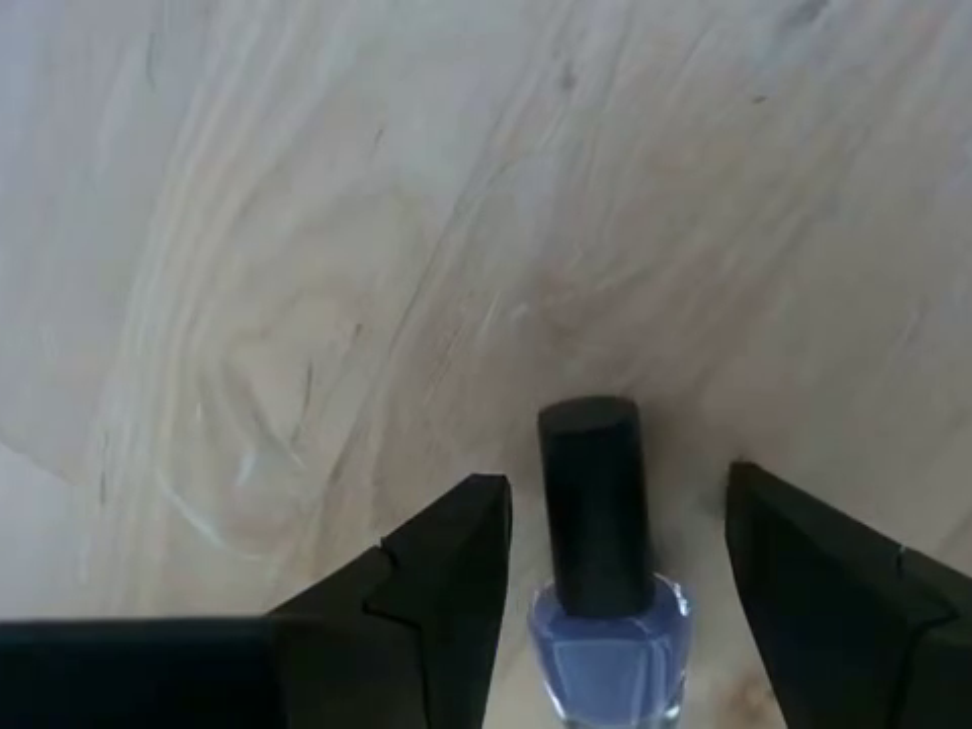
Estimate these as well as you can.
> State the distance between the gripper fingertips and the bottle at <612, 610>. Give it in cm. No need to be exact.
2
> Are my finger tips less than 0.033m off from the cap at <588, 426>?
yes
